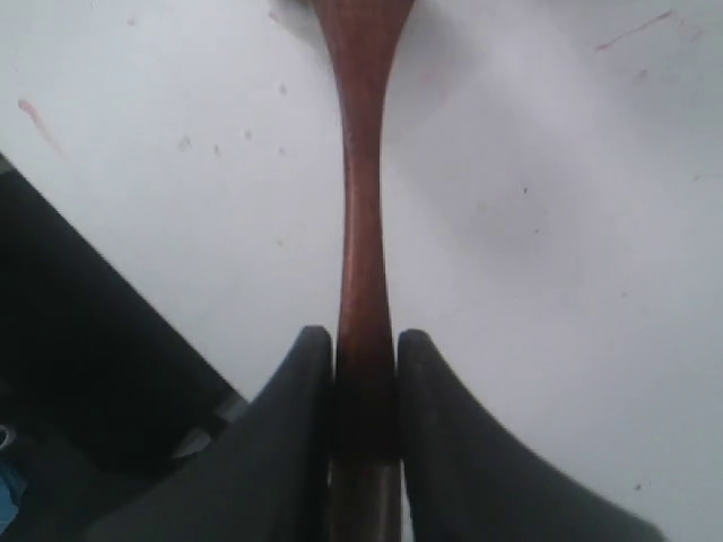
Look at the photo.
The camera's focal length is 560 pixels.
What's the range from the camera to the point at (x=617, y=426), in inches? Round it.

12 in.

The point at (x=609, y=27) or the spoon at (x=363, y=182), which one's closer?

The spoon at (x=363, y=182) is the nearer one.

Depth of the point at (x=38, y=84) from the viewer, in inches? Round it.

Estimated at 13 in.

depth of the point at (x=504, y=460)
Answer in inches. Round it.

3 in.

distance from camera to the point at (x=481, y=400), in inches? Round it.

It's 13 in away.

Estimate depth: the point at (x=267, y=347). Answer in inches. Round it.

Close to 13 in.

Let me know the depth of the point at (x=662, y=32). Answer in inches. Round it.

It's roughly 12 in from the lens.

